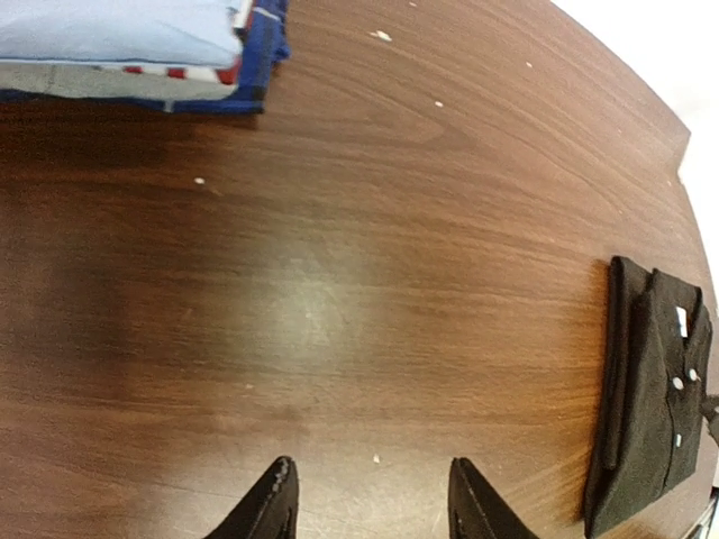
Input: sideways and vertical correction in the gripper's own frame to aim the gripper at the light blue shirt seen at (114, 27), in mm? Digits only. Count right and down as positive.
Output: [-61, -116]
